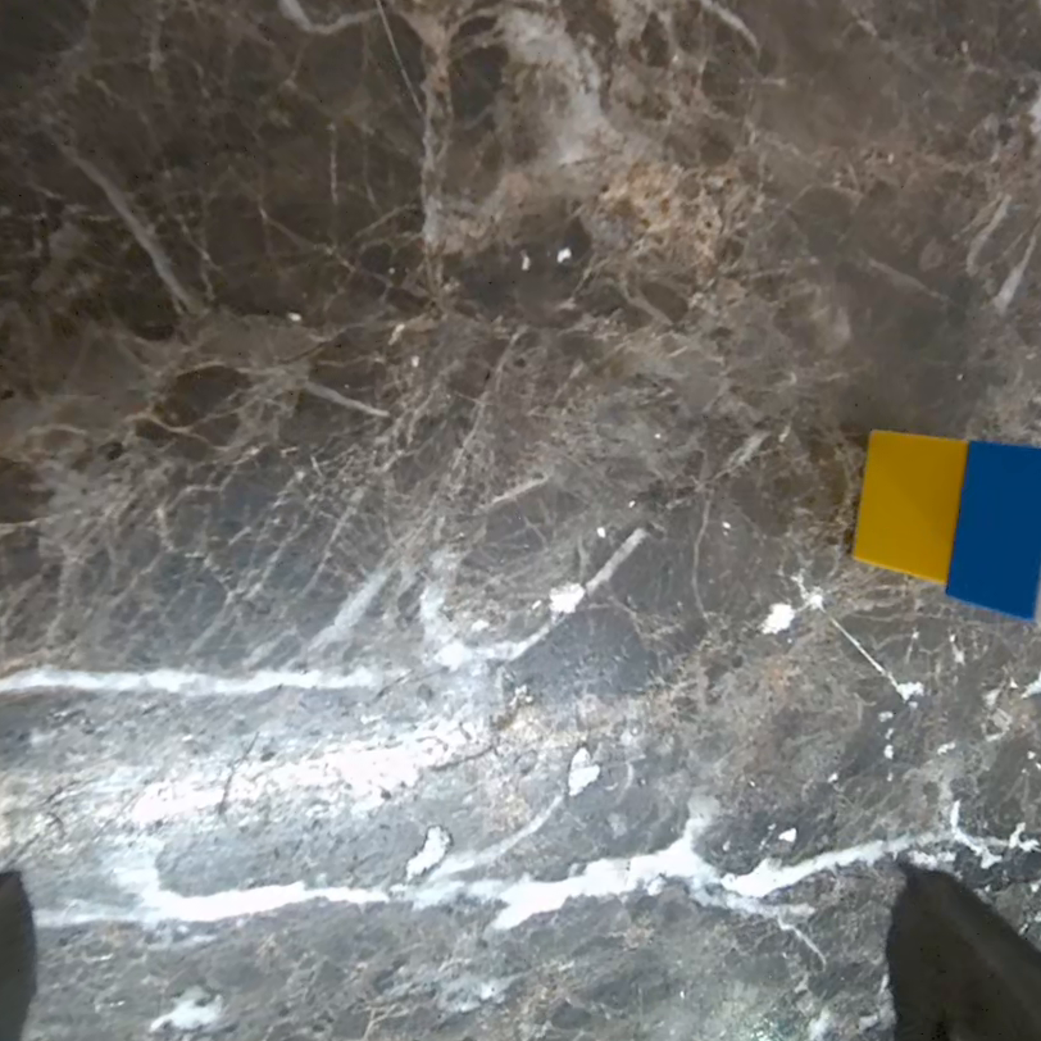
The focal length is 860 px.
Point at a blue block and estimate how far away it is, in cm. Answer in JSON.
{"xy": [1012, 476], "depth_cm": 17.4}
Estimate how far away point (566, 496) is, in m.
0.188
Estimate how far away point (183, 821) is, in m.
0.162
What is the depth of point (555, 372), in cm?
18.3
